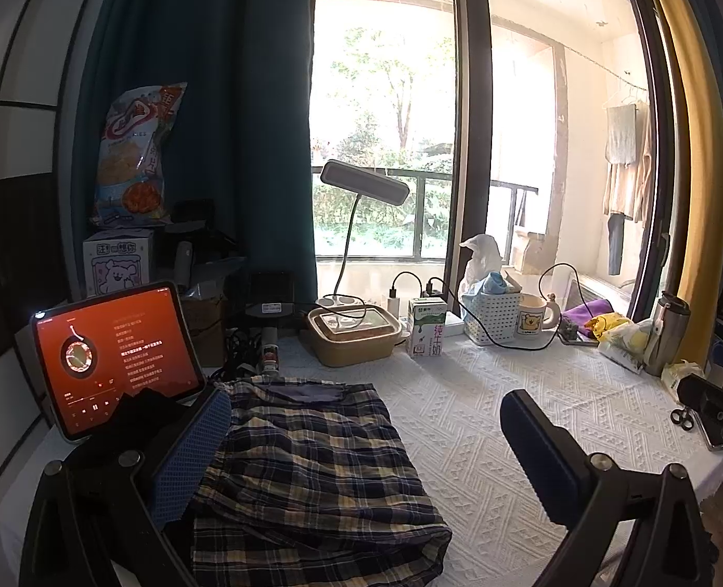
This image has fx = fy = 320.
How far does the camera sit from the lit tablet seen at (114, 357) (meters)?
That's 0.341 m.
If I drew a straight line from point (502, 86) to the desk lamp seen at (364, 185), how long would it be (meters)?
It comes to 2.076 m.
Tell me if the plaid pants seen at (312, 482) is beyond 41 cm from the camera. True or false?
False.
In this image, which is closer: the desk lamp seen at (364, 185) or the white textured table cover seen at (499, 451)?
The white textured table cover is nearer.
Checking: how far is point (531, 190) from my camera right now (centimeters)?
Roughly 209.0 cm.
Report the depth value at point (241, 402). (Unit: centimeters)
I'd say 29.7 cm.
